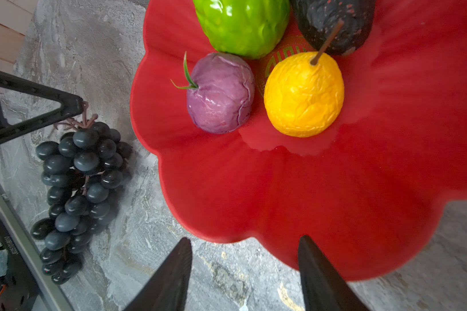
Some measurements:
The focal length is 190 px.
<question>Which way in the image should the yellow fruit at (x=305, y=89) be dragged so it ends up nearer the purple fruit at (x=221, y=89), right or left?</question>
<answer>left</answer>
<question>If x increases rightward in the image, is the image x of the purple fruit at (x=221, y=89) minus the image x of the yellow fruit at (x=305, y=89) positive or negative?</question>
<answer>negative</answer>
